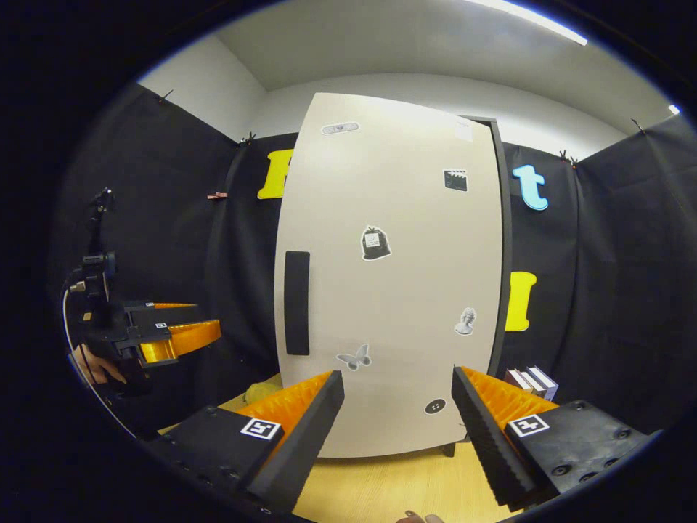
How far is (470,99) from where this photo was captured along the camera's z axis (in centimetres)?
89.5

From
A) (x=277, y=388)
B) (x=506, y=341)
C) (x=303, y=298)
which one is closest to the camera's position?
(x=303, y=298)

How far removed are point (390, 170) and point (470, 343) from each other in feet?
1.029

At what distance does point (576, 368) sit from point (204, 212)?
5.829ft

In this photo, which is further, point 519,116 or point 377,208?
point 519,116

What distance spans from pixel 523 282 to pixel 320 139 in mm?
841

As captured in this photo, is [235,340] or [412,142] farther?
[235,340]

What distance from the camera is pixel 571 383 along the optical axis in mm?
464

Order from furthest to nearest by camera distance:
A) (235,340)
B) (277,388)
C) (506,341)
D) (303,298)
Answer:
1. (235,340)
2. (506,341)
3. (277,388)
4. (303,298)

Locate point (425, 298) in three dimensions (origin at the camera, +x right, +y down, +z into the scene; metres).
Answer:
(0.104, 0.058, 0.298)

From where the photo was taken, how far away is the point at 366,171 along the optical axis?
11.91 inches

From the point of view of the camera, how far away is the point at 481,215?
0.295m

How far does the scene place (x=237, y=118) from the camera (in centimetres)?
102.1

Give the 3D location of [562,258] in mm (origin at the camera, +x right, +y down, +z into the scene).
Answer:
(827, -22, 625)

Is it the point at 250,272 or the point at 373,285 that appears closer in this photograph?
the point at 373,285

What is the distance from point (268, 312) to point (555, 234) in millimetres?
1216

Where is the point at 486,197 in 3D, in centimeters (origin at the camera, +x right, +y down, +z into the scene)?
(20.3, -11.2, 29.4)

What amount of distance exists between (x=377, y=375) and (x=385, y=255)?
19.3 centimetres

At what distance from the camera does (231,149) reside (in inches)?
40.21

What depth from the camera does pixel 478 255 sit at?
0.962 feet

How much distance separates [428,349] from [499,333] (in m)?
0.116

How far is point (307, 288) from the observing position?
28.8 cm

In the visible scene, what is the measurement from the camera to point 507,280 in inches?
10.96
